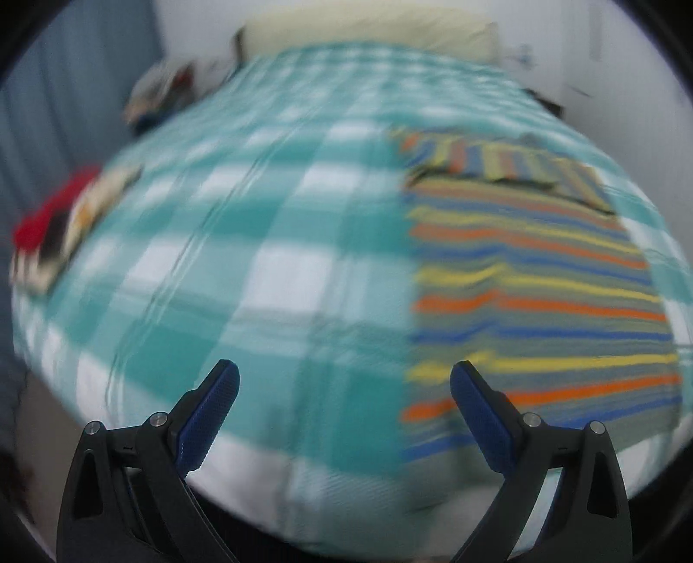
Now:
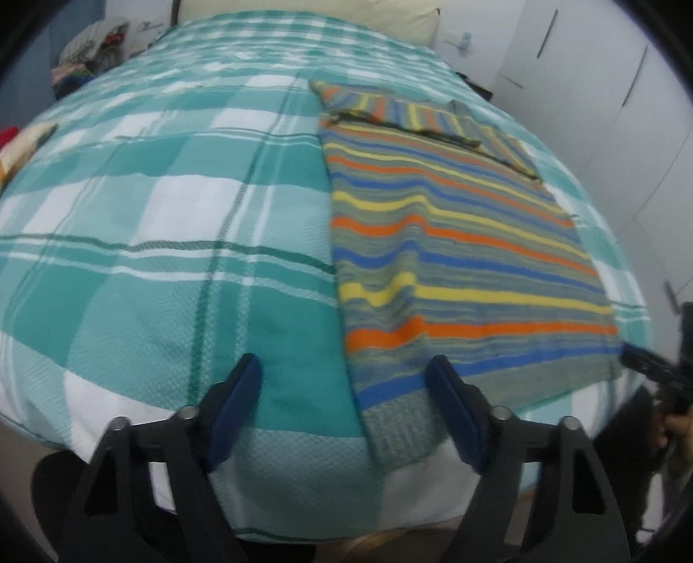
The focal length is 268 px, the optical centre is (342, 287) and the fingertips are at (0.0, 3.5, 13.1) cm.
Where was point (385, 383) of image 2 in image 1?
[436, 439]
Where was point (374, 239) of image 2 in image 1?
[455, 315]
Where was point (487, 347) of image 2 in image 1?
[546, 412]
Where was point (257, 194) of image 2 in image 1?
[348, 266]
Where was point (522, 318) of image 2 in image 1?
[583, 382]
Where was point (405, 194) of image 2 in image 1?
[485, 262]
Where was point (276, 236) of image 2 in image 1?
[368, 312]
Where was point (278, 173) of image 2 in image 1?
[366, 242]
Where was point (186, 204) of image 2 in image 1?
[285, 277]
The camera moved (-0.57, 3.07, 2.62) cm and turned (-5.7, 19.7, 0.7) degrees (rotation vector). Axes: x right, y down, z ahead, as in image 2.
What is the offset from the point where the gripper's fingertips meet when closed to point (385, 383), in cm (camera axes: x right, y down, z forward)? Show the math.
Same point in image 1: (436, 439)
Lens distortion: too large to triangulate
Depth by eye ≈ 11.8 cm
Right of the camera ≈ 2.0 cm
Down from the camera ≈ 4.5 cm
From the fingertips = (right, down, depth) - fingertips = (2.0, 4.5, 11.8) - (0.0, 3.5, 13.1) = (2.0, 1.0, -1.3) cm
Between the fingers? maybe
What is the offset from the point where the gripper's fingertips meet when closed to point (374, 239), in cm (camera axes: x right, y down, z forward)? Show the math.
Same point in image 1: (455, 315)
Lens distortion: small
Corrected for the turn = (455, 315) rotated by (5.7, -19.7, -0.7) degrees = (357, 286)
Disparity in y = 286 - 239 = 47 px
Pixels from centre = 286 - 287 = -1 px
Depth = (focal length * move down - pixels from centre * move ahead) / disparity = (268 * 3.07 - (-1) * 2.62) / 47 = (822.76 - (-2.62)) / 47 = 825.38 / 47 = 17.6 cm
Right of the camera = (x - centre x) * depth / focal length = (374 - 342) * 17.6 / 268 = 2.1 cm
Down from the camera = (y - centre y) * depth / focal length = (239 - 287) * 17.6 / 268 = -3.2 cm
From the fingertips = (right, down, depth) - fingertips = (2.1, -3.2, 17.6) - (0.0, 3.5, 13.1) = (2.1, -6.7, 4.5) cm
Between the fingers? no
